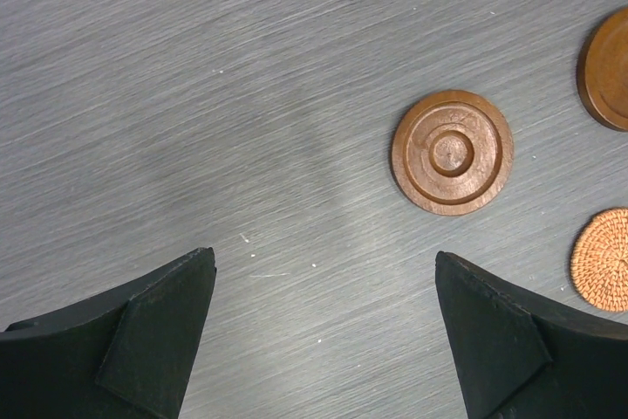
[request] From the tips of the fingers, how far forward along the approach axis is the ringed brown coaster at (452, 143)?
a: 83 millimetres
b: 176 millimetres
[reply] b
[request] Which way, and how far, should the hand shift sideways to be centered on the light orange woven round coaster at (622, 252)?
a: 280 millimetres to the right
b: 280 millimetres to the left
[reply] a
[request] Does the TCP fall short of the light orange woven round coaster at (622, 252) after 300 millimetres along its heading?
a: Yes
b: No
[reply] b
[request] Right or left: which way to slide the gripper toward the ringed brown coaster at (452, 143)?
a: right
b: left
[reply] a
